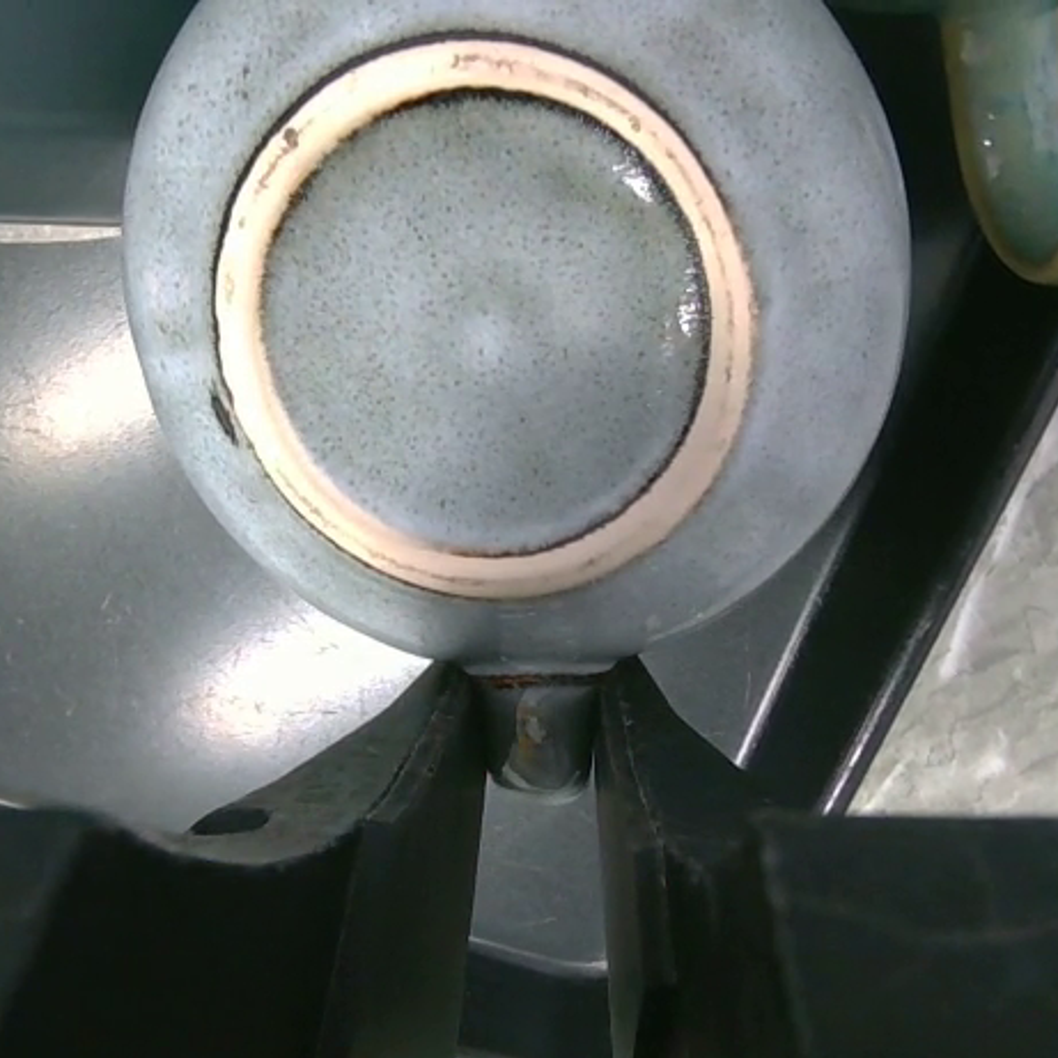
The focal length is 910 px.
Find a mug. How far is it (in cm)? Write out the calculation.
Location: (517, 292)
Endpoints: (134, 336), (903, 336)
Span in the image = 903 - 134 = 769 px
Actual span: about 9.0 cm
Distance from the camera = focal length * actual span / span in the image = 910 * 9.0 / 769 = 10.7 cm
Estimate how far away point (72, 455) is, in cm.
18.9
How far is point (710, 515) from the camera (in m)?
0.107
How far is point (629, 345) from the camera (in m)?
0.101
